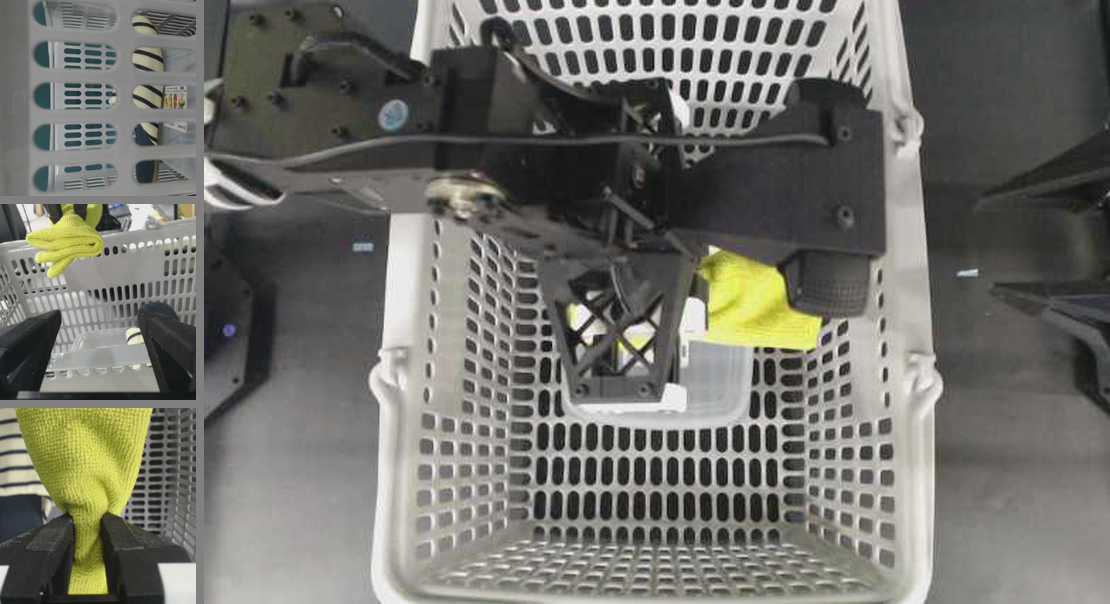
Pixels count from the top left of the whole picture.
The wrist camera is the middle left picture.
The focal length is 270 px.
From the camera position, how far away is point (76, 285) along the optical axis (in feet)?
1.659

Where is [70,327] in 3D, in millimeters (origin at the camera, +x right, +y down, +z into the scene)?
(-57, 54, 546)

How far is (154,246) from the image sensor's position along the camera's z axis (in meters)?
0.461

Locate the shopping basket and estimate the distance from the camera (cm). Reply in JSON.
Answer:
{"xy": [194, 221], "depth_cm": 43.5}

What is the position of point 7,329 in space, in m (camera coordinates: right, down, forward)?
(-0.038, 0.011, 0.109)

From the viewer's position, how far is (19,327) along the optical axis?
11.3 centimetres

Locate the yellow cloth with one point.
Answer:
[67,240]

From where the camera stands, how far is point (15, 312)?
490 millimetres

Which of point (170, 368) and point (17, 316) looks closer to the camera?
point (170, 368)

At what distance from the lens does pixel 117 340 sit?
20.27 inches

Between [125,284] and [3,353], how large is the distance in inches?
16.84

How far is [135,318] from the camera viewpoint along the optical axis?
532 millimetres

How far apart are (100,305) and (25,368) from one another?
40.7cm

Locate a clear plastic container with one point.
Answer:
[102, 338]

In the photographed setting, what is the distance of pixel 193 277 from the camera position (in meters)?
0.488

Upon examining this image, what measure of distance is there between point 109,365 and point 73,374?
5.0cm

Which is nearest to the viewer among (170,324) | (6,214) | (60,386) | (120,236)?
(170,324)

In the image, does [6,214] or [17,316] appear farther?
[6,214]

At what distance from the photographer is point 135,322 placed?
0.540m

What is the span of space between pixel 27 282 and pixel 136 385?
331mm
